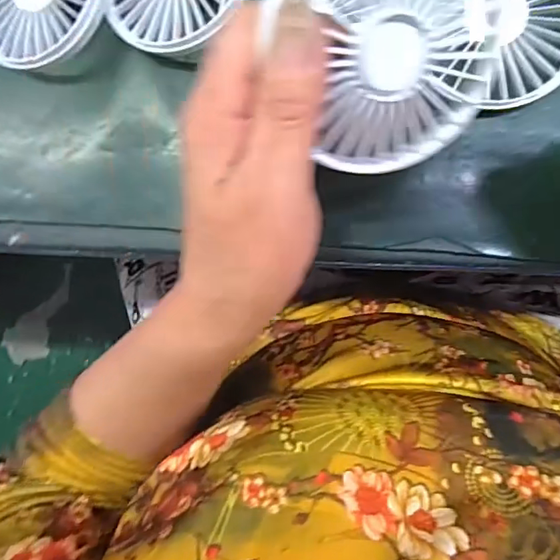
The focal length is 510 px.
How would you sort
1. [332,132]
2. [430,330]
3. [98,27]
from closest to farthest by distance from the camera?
[332,132]
[98,27]
[430,330]

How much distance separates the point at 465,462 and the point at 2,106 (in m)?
0.306

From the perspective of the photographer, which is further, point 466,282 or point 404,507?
point 466,282

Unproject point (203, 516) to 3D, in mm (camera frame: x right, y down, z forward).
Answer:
(-28, 87, 192)

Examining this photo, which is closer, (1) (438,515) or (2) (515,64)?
(1) (438,515)

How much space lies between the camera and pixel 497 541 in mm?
189

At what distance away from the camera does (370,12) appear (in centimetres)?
16.1

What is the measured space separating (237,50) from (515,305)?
363 millimetres

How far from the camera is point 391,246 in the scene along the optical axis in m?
0.264

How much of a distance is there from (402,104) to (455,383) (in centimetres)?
16.4

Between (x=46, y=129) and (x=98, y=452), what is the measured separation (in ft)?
0.578

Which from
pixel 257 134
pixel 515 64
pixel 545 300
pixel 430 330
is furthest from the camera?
pixel 545 300

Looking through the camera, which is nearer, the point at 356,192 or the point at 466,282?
the point at 356,192

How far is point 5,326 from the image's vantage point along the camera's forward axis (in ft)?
3.539

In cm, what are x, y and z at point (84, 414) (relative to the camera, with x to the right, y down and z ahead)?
(-9.4, 6.5, 25.4)

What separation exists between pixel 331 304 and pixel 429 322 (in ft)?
0.303

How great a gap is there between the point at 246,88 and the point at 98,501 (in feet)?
0.696

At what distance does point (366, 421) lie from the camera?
0.750 ft

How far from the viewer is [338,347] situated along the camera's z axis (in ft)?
1.030

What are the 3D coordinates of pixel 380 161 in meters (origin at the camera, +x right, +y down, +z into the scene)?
(0.040, -0.047, 0.198)

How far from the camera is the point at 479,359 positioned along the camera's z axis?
0.301 m

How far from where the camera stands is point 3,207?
0.955 ft

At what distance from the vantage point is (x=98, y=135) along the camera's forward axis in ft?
0.925
